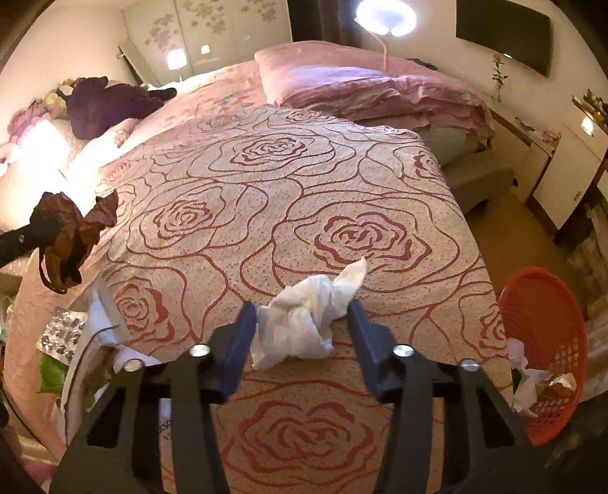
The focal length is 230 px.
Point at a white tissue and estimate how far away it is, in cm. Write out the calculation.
Pixel: (294, 323)
Endpoints: (298, 282), (325, 357)
Apparent span = √((325 - 298)² + (357 - 282)²) = 80 px
Physical span ≈ 4.0 cm
Depth = focal length · physical span / apparent span = 230 · 4.0 / 80 = 11.5 cm
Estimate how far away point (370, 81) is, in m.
0.503
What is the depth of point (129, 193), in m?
0.228
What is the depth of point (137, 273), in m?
0.159
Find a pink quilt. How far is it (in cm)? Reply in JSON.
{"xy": [243, 203], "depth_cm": 19.2}
